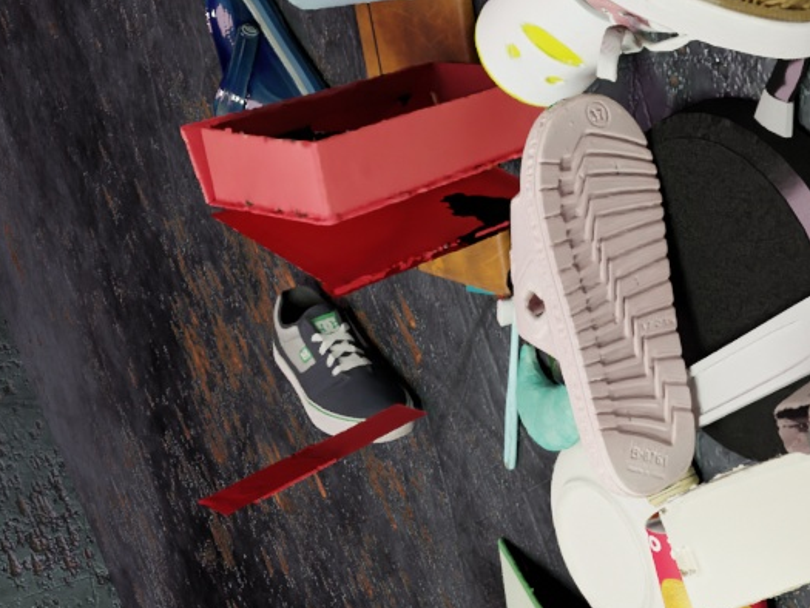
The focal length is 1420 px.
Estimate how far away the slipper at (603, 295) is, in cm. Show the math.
Opposite edges: (565, 99), (626, 496)
True size parallel to the image plane ≈ 23.9 cm
Size in pixels = √((626 - 565)² + (496 - 99)²) = 402 px
Depth = focal length × true size / size in pixels = 1420 × 23.9 / 402 = 84.4 cm
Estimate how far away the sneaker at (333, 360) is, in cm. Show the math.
Opposite edges: (288, 289), (366, 419)
True size parallel to the image plane ≈ 14.3 cm
Size in pixels = √((366 - 288)² + (419 - 289)²) = 152 px
Depth = focal length × true size / size in pixels = 1420 × 14.3 / 152 = 133.6 cm
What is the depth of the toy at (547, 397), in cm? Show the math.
Opposite edges: (526, 343), (555, 451)
True size parallel to the image plane ≈ 8.4 cm
Size in pixels = √((555 - 526)² + (451 - 343)²) = 112 px
Depth = focal length × true size / size in pixels = 1420 × 8.4 / 112 = 106.5 cm
